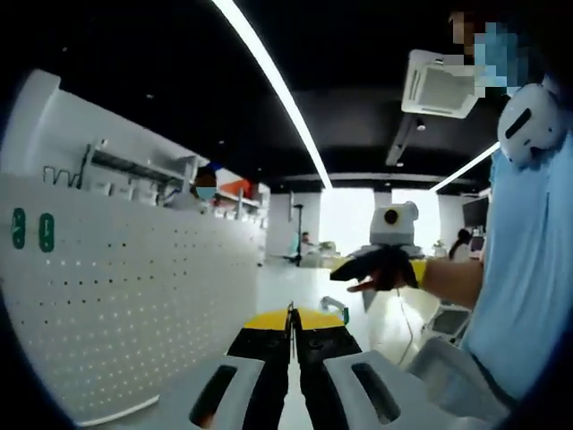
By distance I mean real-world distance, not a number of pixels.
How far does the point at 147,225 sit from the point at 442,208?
6.342m

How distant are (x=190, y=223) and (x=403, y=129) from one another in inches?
131.37

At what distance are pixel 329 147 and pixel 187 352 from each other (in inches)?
150.55

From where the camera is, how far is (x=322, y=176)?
4.590m

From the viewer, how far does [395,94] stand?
177.9 centimetres

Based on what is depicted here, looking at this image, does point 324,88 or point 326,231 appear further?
point 326,231

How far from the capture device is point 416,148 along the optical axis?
300.2 centimetres

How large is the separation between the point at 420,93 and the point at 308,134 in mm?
1760

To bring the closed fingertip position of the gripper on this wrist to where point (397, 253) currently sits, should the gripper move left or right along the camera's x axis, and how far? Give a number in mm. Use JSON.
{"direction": "right", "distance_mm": 158}

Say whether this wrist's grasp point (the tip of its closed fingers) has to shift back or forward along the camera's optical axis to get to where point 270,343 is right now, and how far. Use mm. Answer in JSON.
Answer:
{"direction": "back", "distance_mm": 58}

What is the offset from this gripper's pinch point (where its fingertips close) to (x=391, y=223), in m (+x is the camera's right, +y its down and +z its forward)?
(0.153, -0.043, 0.126)

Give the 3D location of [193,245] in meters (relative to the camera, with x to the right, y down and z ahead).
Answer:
(-0.185, 0.052, 0.336)

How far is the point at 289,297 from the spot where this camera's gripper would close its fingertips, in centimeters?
91.4

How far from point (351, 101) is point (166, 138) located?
294.7 centimetres

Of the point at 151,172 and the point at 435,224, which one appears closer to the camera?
the point at 151,172

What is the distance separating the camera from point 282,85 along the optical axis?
5.311 ft

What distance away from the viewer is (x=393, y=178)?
14.707 feet

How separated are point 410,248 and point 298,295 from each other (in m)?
0.883

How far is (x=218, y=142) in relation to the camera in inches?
122.11

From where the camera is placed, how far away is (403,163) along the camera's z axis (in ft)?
12.441

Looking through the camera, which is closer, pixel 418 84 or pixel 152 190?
pixel 418 84

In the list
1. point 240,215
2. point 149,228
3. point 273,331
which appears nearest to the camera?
point 273,331

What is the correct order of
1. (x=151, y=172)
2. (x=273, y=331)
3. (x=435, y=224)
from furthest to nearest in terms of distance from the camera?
(x=435, y=224) > (x=151, y=172) > (x=273, y=331)

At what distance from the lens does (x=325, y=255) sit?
11.046 ft

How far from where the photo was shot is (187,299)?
306 millimetres

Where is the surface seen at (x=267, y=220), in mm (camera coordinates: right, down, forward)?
(-630, 68, 5463)

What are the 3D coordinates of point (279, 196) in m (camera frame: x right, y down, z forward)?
(-0.291, -0.680, 5.914)
